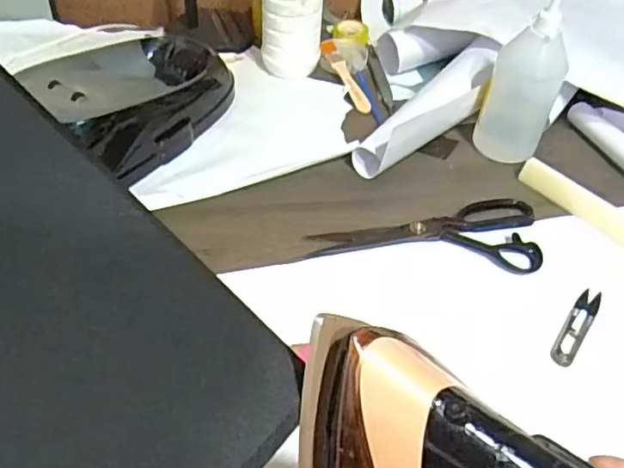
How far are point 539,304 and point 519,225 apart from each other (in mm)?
97

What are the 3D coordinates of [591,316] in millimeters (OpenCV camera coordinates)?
(263, 77, 564)

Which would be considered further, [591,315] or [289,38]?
[289,38]

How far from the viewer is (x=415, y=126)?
2.130 feet

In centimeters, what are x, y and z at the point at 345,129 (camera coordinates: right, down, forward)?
(4.2, -12.9, 73.8)

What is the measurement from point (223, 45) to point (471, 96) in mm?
363

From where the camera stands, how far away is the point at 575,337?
54.6 cm

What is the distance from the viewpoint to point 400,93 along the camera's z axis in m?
0.822

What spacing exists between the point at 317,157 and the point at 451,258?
0.195 metres

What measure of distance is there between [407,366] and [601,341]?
42.2 centimetres

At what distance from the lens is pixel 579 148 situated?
738 mm

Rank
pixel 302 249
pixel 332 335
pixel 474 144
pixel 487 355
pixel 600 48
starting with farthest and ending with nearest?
pixel 600 48 → pixel 474 144 → pixel 302 249 → pixel 487 355 → pixel 332 335

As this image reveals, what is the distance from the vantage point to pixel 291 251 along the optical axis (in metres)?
0.598

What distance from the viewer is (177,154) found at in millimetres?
674

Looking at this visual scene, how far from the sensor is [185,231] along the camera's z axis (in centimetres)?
60.6

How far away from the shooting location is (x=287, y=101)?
0.778 metres

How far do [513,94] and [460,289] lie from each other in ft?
0.792

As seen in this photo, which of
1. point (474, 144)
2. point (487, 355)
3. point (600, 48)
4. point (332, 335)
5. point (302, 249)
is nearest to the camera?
point (332, 335)

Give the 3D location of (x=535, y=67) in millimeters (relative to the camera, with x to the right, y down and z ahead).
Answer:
(239, -178, 641)

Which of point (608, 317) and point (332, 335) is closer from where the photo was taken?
point (332, 335)

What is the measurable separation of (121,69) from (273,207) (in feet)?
0.922

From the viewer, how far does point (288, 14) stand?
72.8 cm

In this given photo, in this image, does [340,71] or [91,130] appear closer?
[91,130]
